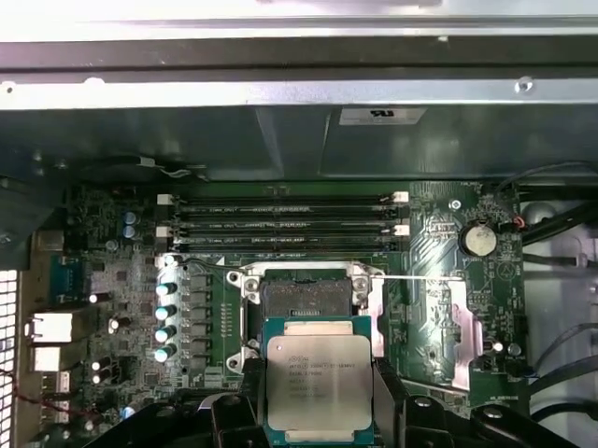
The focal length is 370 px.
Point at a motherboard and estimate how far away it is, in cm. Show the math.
Pixel: (181, 268)
Opposite edges: (72, 316), (524, 305)
Size in pixels = √((524 - 72)² + (316 - 305)²) = 452 px
True size ≈ 28.3 cm
Distance = focal length · true size / size in pixels = 370 · 28.3 / 452 = 23.2 cm
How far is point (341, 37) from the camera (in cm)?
9.8
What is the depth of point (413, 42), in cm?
9.7
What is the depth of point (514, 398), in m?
0.236
